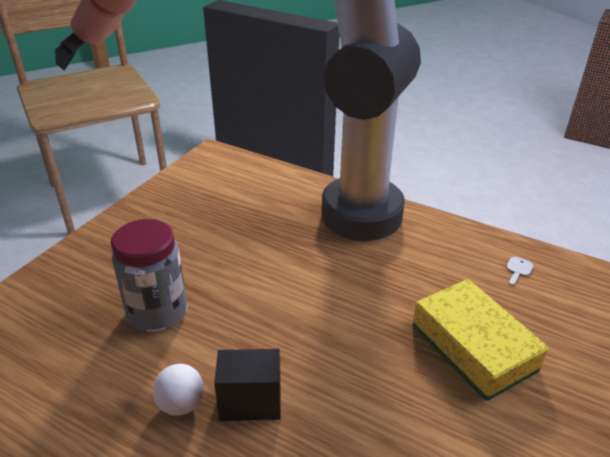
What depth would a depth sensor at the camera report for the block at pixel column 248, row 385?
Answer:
48.3cm
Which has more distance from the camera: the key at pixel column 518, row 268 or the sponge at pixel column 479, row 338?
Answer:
the key
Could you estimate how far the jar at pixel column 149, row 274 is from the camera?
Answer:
54.1cm
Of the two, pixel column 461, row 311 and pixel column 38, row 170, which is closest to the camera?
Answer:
pixel column 461, row 311
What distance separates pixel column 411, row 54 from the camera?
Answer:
61.7cm
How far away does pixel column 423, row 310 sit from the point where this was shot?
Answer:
57.4cm
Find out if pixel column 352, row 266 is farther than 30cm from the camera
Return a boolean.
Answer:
true
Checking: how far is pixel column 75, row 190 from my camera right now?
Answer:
247.3cm
